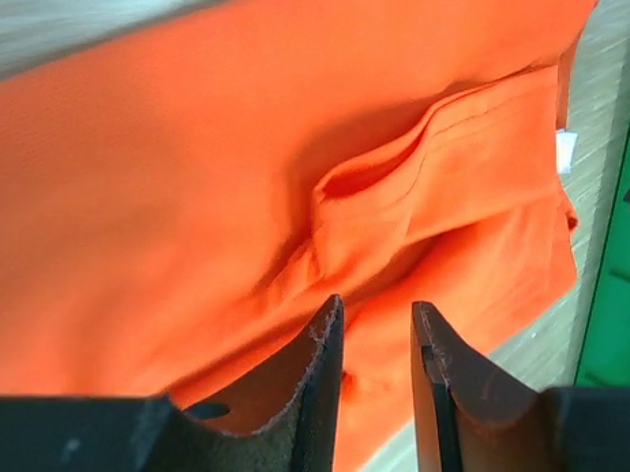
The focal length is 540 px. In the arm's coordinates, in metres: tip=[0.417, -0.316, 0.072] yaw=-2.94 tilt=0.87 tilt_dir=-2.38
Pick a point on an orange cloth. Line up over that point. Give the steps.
Orange cloth: at (169, 190)
Spot straight below the gripper: (268, 241)
Error right in the image: about -0.029 m
Error up in the image: about 0.026 m
Image right, in the arm's axes = (cos(yaw), sin(yaw)) = (cos(-2.94), sin(-2.94)) = (-0.980, -0.200)
Image up, in the arm's axes = (-sin(yaw), cos(yaw)) = (0.200, -0.980)
Move = error right * image right + error up * image up = -0.029 * (-0.980, -0.200) + 0.026 * (0.200, -0.980) = (0.034, -0.020) m
Goal = tip + move = (0.417, -0.316) + (0.034, -0.020) = (0.451, -0.336) m
Distance to move = sqrt(0.034^2 + (-0.020)^2) = 0.039 m
Lined up before moving (within 0.02 m)? 0.039 >= 0.02, so no
